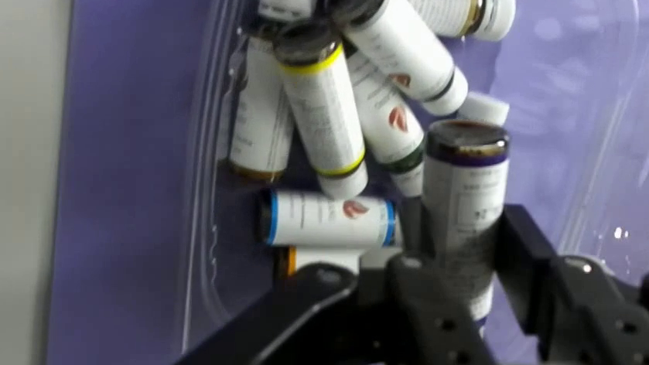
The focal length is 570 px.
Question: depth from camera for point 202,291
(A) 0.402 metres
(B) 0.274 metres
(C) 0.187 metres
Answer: B

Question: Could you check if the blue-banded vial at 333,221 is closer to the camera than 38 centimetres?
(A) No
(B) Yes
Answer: B

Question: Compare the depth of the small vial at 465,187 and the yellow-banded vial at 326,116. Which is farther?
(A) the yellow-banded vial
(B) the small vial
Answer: A

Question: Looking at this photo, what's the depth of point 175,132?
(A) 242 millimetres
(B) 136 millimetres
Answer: A

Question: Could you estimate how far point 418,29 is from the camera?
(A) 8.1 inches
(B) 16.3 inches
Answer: A

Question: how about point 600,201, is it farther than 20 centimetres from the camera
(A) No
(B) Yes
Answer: B

